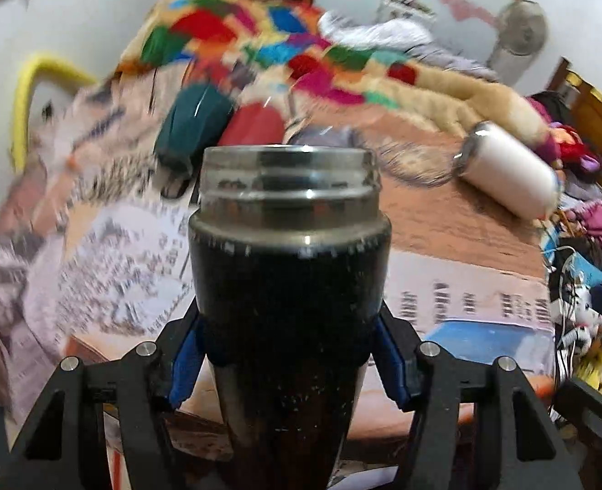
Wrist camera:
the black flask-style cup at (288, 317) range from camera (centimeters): 7.8
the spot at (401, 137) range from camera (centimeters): 45.1
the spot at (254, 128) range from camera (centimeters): 23.5
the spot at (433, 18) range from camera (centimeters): 114.7
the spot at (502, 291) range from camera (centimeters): 24.9
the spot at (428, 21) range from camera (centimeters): 116.7
